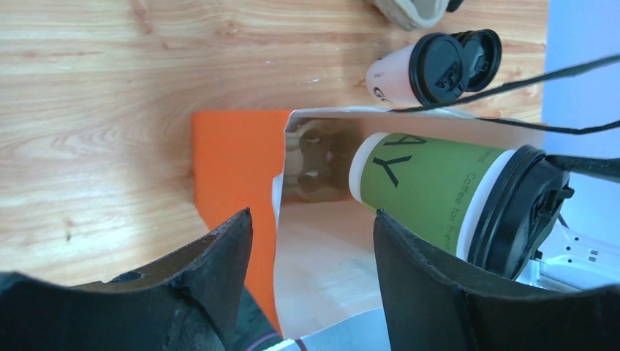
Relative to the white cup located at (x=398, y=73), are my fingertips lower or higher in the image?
Lower.

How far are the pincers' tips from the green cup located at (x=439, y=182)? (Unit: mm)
84 mm.

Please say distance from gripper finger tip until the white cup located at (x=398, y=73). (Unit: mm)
305 mm.

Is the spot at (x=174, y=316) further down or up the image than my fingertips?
Down.

